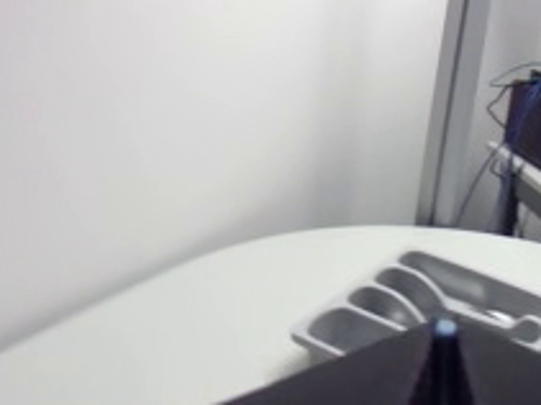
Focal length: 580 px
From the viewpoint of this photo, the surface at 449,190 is 101.7 centimeters away.
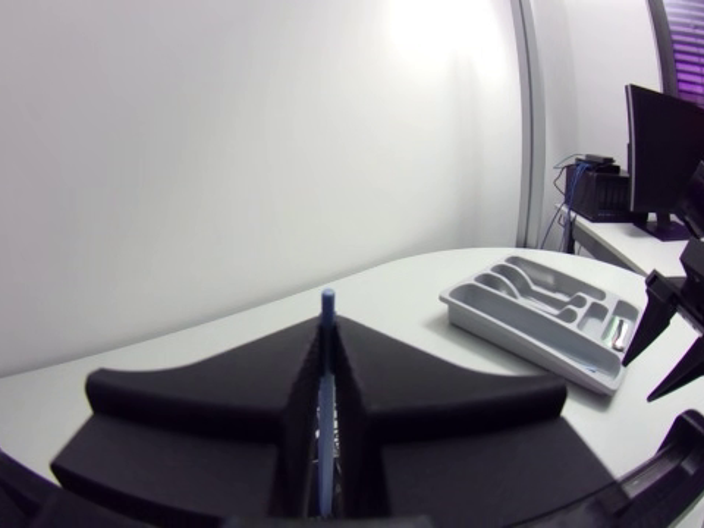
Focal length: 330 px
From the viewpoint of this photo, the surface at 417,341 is 55.5 centimeters away.
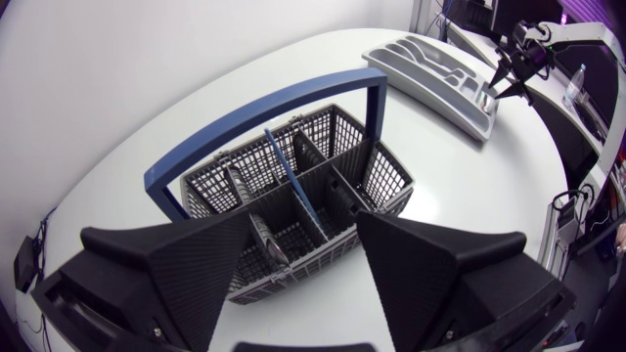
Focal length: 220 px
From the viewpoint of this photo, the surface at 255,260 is 27.7 centimeters away.
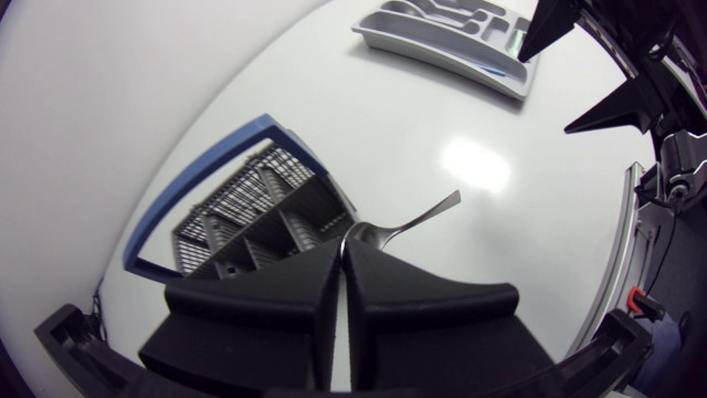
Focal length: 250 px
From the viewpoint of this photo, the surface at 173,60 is 45.0 centimeters away.
